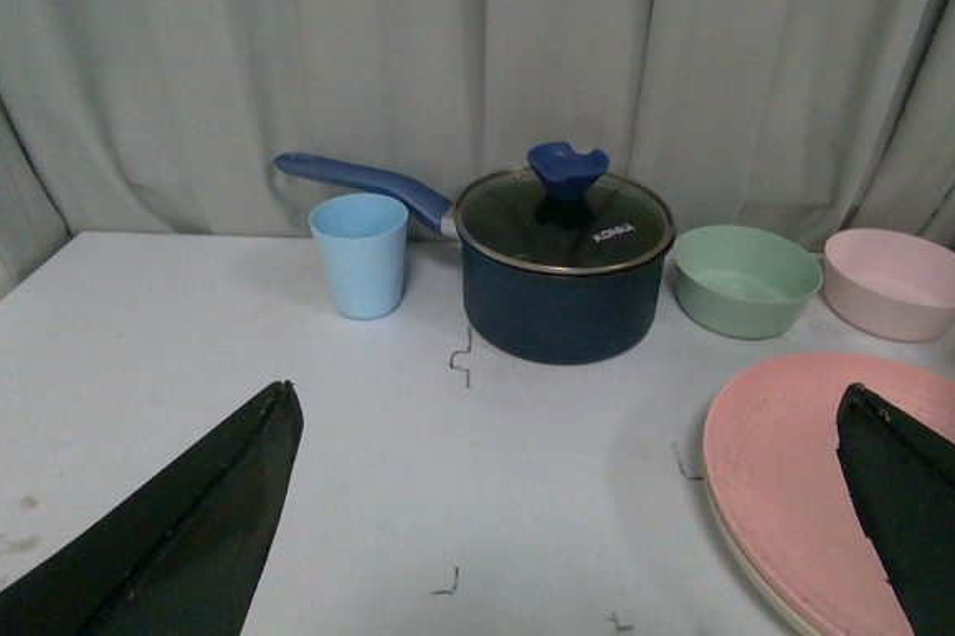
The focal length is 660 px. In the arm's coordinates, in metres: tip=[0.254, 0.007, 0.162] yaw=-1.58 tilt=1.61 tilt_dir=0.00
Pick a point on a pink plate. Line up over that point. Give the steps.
Pink plate: pixel (790, 560)
Where the gripper would land: below the picture
Offset right in the picture ≈ 0.157 m
Offset up in the picture ≈ 0.150 m
Picture right, in the arm's axes = (cos(yaw), sin(yaw)) = (cos(-1.58), sin(-1.58)) = (-0.009, -1.000)
Picture up, in the arm's axes = (-sin(yaw), cos(yaw)) = (1.000, -0.009)
Move = offset right × picture right + offset up × picture up = 0.157 × (-0.009, -1.000) + 0.150 × (1.000, -0.009) = (0.149, -0.158) m
Target = tip + move = (0.254, 0.007) + (0.149, -0.158) = (0.403, -0.151) m
Length of the move = √(0.149² + (-0.158)²) = 0.217 m
Already lined up (within 0.02 m)? 0.217 ≥ 0.02, so no
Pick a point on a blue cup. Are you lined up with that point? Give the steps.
Blue cup: pixel (369, 284)
Where the gripper would land: below the picture
Offset right in the picture ≈ -0.100 m
Offset up in the picture ≈ 0.366 m
Picture right, in the arm's axes = (cos(yaw), sin(yaw)) = (cos(-1.58), sin(-1.58)) = (-0.009, -1.000)
Picture up, in the arm's axes = (-sin(yaw), cos(yaw)) = (1.000, -0.009)
Move = offset right × picture right + offset up × picture up = -0.100 × (-0.009, -1.000) + 0.366 × (1.000, -0.009) = (0.367, 0.097) m
Target = tip + move = (0.254, 0.007) + (0.367, 0.097) = (0.621, 0.104) m
Length of the move = √(0.367² + 0.097²) = 0.380 m
Lined up (within 0.02 m)? 0.380 ≥ 0.02, so no
